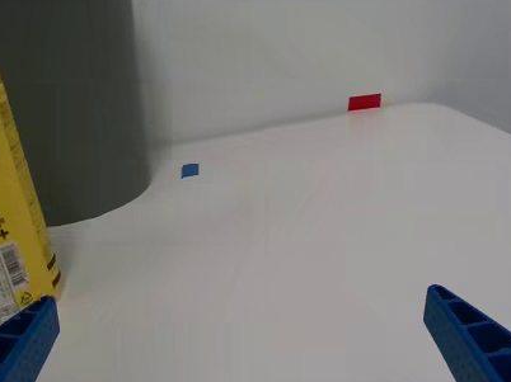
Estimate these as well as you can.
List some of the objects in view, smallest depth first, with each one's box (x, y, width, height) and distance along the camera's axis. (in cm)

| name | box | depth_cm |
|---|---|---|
| blue tape piece | [182, 164, 18, 15] | 54.0 |
| red tape piece | [348, 94, 33, 18] | 66.2 |

